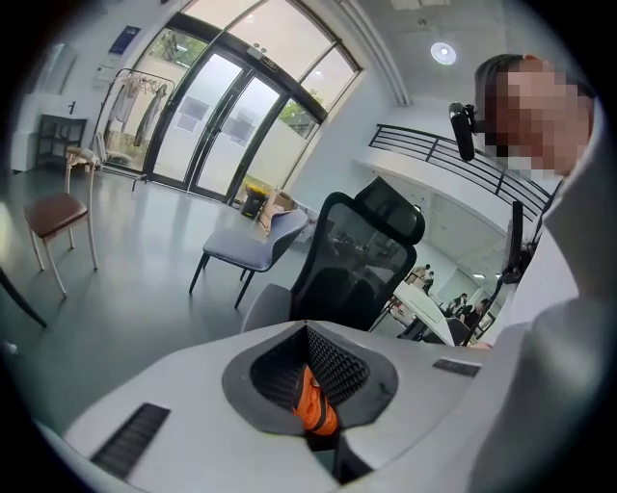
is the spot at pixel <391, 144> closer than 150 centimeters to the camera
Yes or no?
no
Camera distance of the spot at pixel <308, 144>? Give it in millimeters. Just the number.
2683
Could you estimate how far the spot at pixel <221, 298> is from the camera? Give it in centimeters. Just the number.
95.6
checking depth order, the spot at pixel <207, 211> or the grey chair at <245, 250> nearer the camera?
grey chair at <245, 250>
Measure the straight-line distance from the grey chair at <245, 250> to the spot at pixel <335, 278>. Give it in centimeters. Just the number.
61.6
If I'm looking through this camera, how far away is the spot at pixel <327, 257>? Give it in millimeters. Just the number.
563
